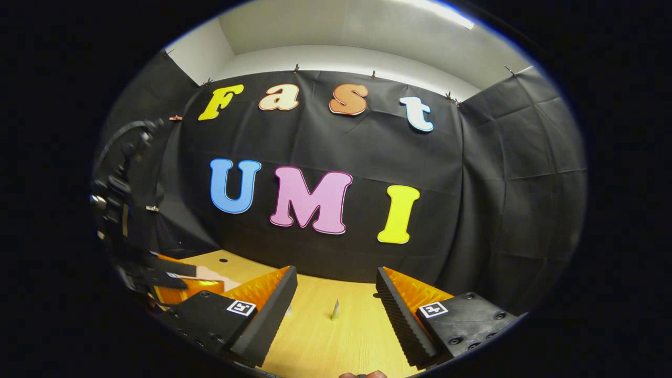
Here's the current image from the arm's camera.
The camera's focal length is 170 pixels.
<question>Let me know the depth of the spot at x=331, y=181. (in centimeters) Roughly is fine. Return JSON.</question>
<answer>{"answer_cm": 72}</answer>
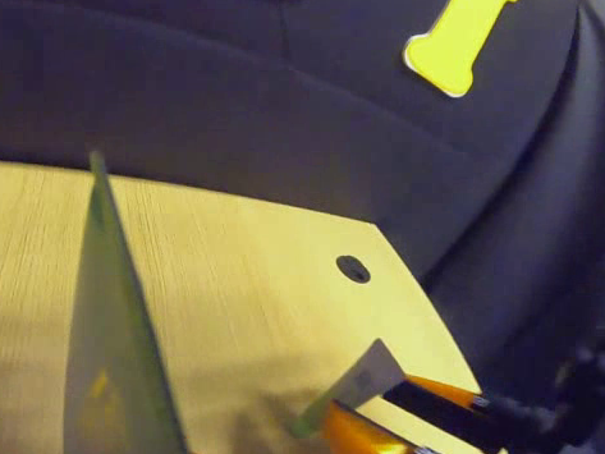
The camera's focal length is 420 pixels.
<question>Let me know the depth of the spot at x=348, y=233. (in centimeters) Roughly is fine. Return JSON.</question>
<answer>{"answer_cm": 66}</answer>
